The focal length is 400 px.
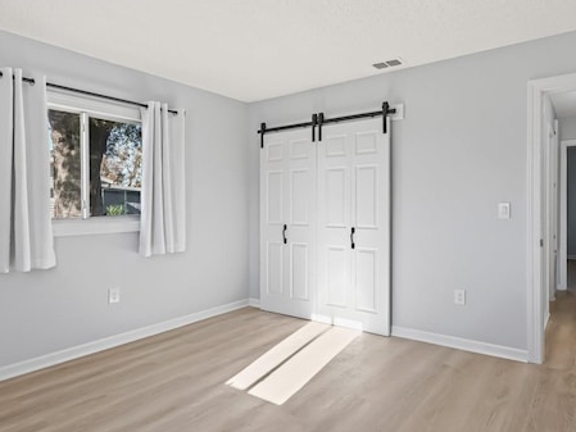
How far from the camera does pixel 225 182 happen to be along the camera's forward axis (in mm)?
4809

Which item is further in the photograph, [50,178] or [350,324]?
[350,324]

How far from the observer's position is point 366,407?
2551mm

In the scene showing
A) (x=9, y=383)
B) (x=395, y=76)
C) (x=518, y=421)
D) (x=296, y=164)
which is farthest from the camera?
(x=296, y=164)

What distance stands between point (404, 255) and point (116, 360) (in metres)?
2.60

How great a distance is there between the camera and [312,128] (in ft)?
14.2

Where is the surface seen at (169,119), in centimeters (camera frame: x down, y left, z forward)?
(-97, 116, 413)

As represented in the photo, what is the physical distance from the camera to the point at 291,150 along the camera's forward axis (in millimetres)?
4579

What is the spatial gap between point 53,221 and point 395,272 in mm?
2943

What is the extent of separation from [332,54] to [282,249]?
2285 mm

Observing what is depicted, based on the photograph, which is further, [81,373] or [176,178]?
[176,178]

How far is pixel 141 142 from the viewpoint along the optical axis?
4011mm

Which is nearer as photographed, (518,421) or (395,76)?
(518,421)

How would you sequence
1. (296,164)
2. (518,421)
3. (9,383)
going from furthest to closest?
(296,164) > (9,383) > (518,421)

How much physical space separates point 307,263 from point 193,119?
200cm

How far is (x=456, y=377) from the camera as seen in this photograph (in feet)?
9.42

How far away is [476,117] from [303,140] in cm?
187

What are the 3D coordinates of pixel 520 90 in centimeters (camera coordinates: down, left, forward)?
(-101, -186, 300)

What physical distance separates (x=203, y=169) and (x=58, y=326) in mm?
1965

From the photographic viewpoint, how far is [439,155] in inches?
137

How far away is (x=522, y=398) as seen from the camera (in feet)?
8.27

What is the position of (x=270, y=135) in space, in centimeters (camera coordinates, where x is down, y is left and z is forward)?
(-96, 20, 477)

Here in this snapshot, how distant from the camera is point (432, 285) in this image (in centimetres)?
356
